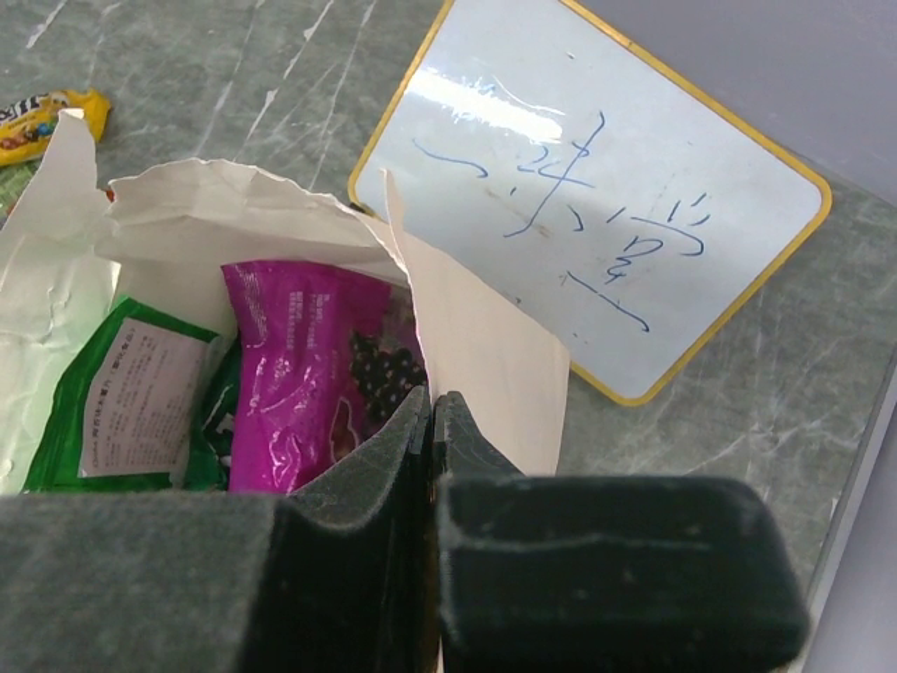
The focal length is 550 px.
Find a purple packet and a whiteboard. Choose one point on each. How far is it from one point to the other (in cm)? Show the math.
Purple packet: at (306, 314), depth ≈ 29.5 cm
Whiteboard: at (603, 192), depth ≈ 39.8 cm
Offset across the image ≈ 20.8 cm
Depth offset = 39.8 - 29.5 = 10.3 cm
Total distance = sqrt(offset across the image^2 + depth offset^2) = sqrt(20.8^2 + 10.3^2) = 23.2 cm
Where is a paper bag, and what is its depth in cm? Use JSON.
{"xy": [185, 218], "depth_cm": 25.2}
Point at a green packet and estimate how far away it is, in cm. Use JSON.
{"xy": [117, 435], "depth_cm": 27.0}
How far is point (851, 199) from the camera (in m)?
0.500
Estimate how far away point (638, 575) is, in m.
0.031
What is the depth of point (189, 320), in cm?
29.8
